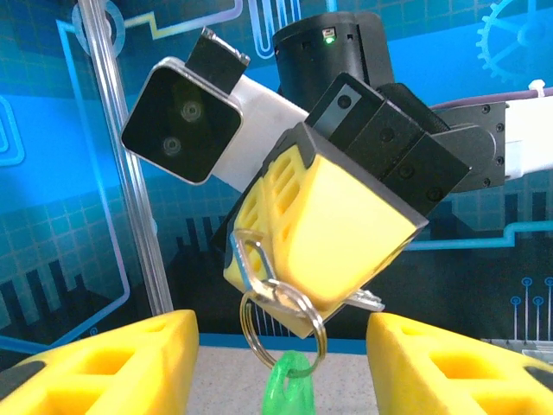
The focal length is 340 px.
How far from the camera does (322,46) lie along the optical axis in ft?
0.65

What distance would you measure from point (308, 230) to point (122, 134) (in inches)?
3.96

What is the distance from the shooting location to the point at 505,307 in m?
0.64

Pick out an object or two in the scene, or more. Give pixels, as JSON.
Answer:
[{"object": "key", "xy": [251, 260]}, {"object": "keyring", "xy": [321, 338]}]

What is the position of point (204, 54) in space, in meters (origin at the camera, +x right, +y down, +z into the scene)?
(-0.030, -0.063, 0.138)

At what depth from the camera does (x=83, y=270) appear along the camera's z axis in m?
0.67

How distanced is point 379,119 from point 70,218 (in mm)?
683

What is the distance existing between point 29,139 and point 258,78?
43.0cm

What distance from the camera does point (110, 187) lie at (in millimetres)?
751

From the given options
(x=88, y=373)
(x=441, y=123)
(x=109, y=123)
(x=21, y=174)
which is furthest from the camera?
(x=109, y=123)

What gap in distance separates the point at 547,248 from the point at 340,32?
627 mm

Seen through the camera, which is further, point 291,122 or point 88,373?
point 291,122

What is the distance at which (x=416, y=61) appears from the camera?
23.09 inches

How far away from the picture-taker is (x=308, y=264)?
0.08 metres

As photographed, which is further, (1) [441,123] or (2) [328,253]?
(1) [441,123]

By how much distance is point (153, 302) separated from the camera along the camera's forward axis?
843mm

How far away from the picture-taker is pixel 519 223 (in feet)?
1.97

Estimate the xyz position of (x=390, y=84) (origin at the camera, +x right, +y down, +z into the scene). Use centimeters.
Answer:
(7.3, -7.8, 21.4)
